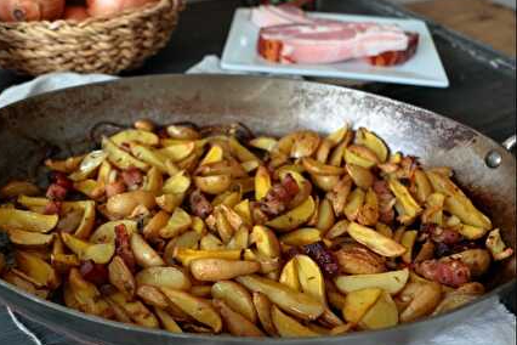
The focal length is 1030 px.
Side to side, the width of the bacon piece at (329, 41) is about 1.6 inches.
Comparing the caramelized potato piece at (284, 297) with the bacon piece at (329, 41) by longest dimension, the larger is the bacon piece.
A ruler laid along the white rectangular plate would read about 8.3 inches.
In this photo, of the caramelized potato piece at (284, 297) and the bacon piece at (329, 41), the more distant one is the bacon piece.
